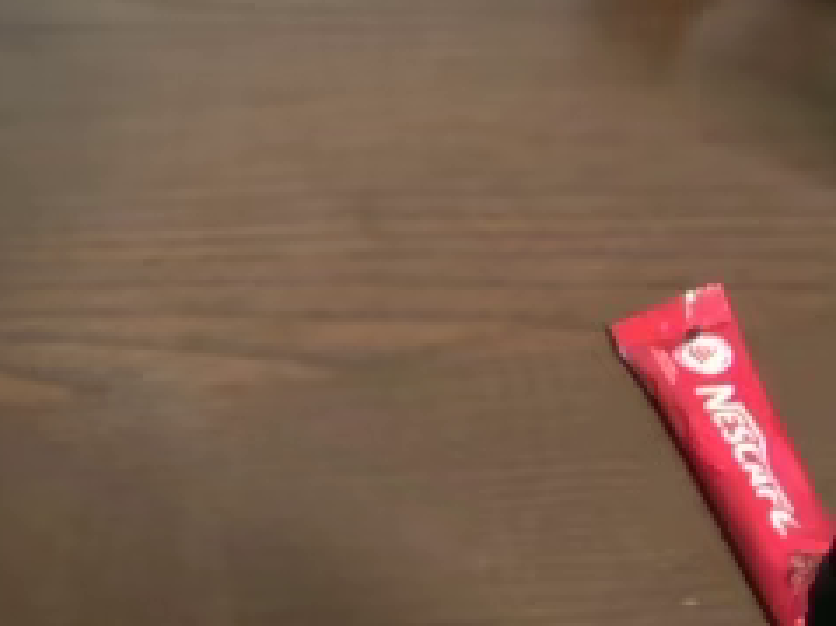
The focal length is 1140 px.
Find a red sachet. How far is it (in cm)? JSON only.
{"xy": [680, 344], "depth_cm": 31.3}
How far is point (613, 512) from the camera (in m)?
0.286
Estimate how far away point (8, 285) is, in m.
0.361
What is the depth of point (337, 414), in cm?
31.4
